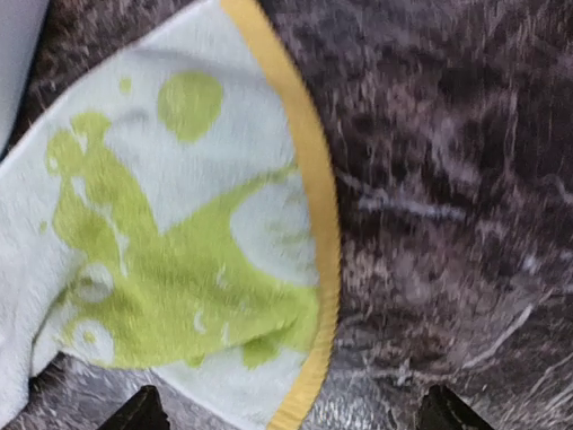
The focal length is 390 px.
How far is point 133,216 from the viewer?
0.175 m

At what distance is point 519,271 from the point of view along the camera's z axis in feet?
0.493

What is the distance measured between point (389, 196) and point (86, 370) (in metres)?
0.194

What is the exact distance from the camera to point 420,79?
157 mm

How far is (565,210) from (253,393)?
0.170 m

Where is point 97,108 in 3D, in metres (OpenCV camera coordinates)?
(-0.097, -0.054, 0.177)

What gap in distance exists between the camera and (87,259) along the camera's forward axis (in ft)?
0.601

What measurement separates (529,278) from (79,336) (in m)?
0.227

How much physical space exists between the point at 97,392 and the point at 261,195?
155 millimetres

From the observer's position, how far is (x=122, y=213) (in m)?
0.176

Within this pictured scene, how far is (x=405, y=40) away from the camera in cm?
15.8

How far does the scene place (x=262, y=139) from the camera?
16.7 cm

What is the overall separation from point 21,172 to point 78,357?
11.2 cm

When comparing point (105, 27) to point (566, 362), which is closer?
point (566, 362)

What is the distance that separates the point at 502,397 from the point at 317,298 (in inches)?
4.13

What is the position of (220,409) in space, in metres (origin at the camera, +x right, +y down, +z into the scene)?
(-0.033, 0.097, 0.176)

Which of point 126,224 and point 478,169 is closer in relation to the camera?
point 478,169

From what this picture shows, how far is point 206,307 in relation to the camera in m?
0.168

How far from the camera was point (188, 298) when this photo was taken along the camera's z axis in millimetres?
169

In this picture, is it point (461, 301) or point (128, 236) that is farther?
point (128, 236)

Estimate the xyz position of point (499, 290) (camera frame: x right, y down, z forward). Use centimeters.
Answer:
(9.5, 3.4, 15.2)
